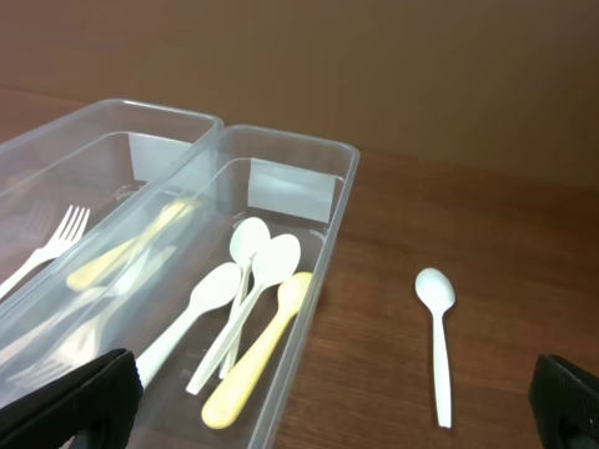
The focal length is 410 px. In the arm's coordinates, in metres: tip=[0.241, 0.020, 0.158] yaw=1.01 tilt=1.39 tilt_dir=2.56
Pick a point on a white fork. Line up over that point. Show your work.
White fork: pixel (70, 230)
Going straight down, the gripper lands: below the image
Gap right in the image ~ -0.232 m
Gap up in the image ~ 0.251 m
Image right, in the arm's axes = (cos(yaw), sin(yaw)) = (cos(1.01), sin(1.01)) = (0.532, 0.847)
Image up, in the arm's axes = (-sin(yaw), cos(yaw)) = (-0.847, 0.532)
Move = gap right * image right + gap up * image up = -0.232 * (0.532, 0.847) + 0.251 * (-0.847, 0.532) = (-0.336, -0.063) m
Goal = tip + move = (0.241, 0.020) + (-0.336, -0.063) = (-0.095, -0.043) m
Length of the move = sqrt((-0.336)**2 + (-0.063)**2) = 0.342 m
Lined up to begin with (within 0.02 m)? 0.342 >= 0.02, so no
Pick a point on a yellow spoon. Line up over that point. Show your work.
Yellow spoon: pixel (104, 266)
Going straight down, the gripper lands: below the image
Gap right in the image ~ -0.165 m
Gap up in the image ~ 0.184 m
Image right, in the arm's axes = (cos(yaw), sin(yaw)) = (cos(1.01), sin(1.01)) = (0.532, 0.847)
Image up, in the arm's axes = (-sin(yaw), cos(yaw)) = (-0.847, 0.532)
Move = gap right * image right + gap up * image up = -0.165 * (0.532, 0.847) + 0.184 * (-0.847, 0.532) = (-0.244, -0.042) m
Goal = tip + move = (0.241, 0.020) + (-0.244, -0.042) = (-0.003, -0.022) m
Length of the move = sqrt((-0.244)**2 + (-0.042)**2) = 0.248 m
Lined up to begin with (within 0.02 m)? 0.248 >= 0.02, so no
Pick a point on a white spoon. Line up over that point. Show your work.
White spoon: pixel (433, 287)
Going straight down, the gripper lands: below the image
Gap right in the image ~ 0.115 m
Gap up in the image ~ 0.220 m
Image right, in the arm's axes = (cos(yaw), sin(yaw)) = (cos(1.01), sin(1.01)) = (0.532, 0.847)
Image up, in the arm's axes = (-sin(yaw), cos(yaw)) = (-0.847, 0.532)
Move = gap right * image right + gap up * image up = 0.115 * (0.532, 0.847) + 0.220 * (-0.847, 0.532) = (-0.125, 0.214) m
Goal = tip + move = (0.241, 0.020) + (-0.125, 0.214) = (0.116, 0.234) m
Length of the move = sqrt((-0.125)**2 + 0.214**2) = 0.248 m
Lined up to begin with (within 0.02 m)? 0.248 >= 0.02, so no
